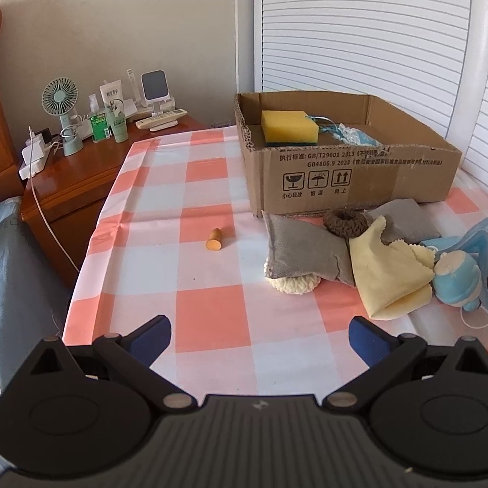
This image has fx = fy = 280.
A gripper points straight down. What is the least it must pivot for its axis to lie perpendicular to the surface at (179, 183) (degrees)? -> 0
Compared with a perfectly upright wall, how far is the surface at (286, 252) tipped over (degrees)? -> 81
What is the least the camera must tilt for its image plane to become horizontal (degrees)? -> 45
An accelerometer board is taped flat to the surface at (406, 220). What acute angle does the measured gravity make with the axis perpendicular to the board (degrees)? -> 12
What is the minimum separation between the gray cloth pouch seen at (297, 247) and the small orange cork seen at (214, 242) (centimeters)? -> 4.2
